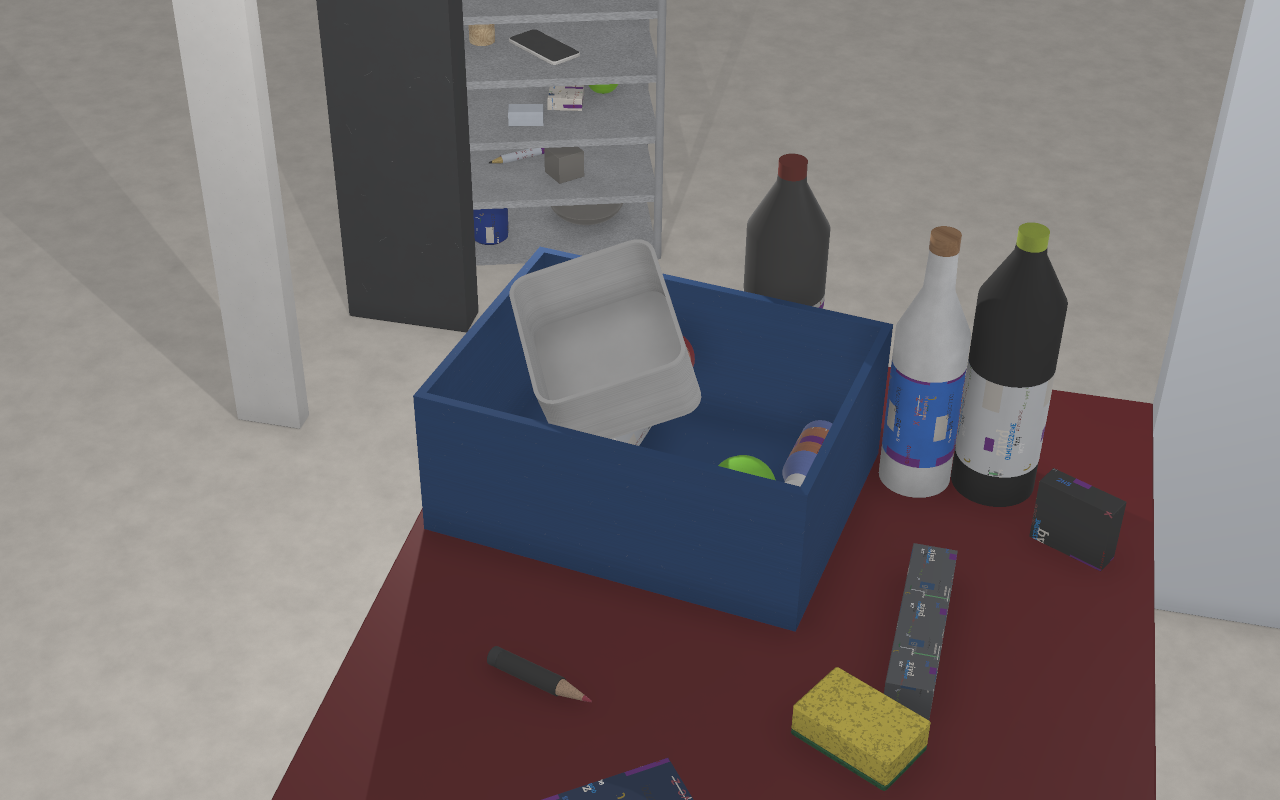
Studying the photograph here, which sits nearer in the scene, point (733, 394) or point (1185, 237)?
point (733, 394)

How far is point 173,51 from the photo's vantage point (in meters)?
4.473

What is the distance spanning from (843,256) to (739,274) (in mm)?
236

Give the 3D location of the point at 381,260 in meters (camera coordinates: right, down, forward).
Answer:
(-0.503, -0.271, 3.402)

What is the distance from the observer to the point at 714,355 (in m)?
1.906

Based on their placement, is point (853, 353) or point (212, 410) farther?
point (212, 410)

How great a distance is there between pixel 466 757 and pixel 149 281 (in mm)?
2290

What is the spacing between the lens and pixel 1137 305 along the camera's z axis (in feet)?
11.700

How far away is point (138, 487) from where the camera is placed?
3.064m

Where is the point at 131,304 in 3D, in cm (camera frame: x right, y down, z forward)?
(-102.6, -19.3, 353.0)

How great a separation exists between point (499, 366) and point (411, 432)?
136.2cm

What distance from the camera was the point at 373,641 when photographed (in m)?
1.667

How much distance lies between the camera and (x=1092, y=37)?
4.600 m

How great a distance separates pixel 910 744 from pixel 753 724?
147 millimetres

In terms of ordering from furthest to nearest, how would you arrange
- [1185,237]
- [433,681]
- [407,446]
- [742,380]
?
1. [1185,237]
2. [407,446]
3. [742,380]
4. [433,681]

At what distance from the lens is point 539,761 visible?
1.548 meters

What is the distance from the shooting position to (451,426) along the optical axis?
5.586 ft
